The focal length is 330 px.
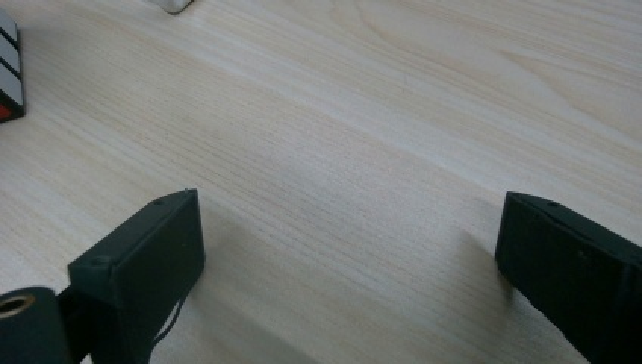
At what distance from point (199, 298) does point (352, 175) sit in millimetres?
61

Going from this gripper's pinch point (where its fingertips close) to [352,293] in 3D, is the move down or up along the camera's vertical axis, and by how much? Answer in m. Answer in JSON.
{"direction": "down", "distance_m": 0.026}

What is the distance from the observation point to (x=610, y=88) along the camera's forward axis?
0.440 ft

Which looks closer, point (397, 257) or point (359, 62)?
point (397, 257)

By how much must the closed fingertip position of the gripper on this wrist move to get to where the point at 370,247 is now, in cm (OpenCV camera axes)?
(0.6, 1.4, -1.1)

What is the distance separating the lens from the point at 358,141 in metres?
0.120

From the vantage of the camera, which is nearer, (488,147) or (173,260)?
(173,260)

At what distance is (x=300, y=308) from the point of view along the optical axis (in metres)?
0.092

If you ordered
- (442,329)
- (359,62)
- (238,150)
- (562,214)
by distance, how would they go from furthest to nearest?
(359,62) > (238,150) > (442,329) > (562,214)

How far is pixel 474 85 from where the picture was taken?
0.134m

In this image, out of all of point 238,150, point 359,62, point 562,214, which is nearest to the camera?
point 562,214

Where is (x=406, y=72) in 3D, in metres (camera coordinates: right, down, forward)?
(0.036, -0.046, 0.137)

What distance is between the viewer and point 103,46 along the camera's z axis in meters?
0.142

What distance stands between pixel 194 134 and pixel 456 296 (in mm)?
102

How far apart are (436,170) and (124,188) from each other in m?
0.106

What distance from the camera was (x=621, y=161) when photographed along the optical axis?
117 mm

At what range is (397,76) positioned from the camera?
0.444ft

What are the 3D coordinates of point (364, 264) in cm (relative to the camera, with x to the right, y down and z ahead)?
(1.3, 2.5, 9.9)

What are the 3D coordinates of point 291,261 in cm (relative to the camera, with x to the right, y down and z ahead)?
(-0.9, 2.4, 9.9)

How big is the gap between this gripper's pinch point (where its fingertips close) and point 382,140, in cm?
2.7

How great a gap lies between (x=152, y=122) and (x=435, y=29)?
12.8cm

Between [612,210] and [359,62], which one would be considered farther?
[359,62]

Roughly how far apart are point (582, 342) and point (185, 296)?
0.091m

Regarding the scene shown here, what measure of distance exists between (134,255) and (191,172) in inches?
2.27

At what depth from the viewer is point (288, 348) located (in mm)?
88

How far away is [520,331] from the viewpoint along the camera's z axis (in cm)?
9.1

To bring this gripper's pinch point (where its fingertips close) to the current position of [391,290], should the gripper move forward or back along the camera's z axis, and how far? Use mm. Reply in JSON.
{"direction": "back", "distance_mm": 17}
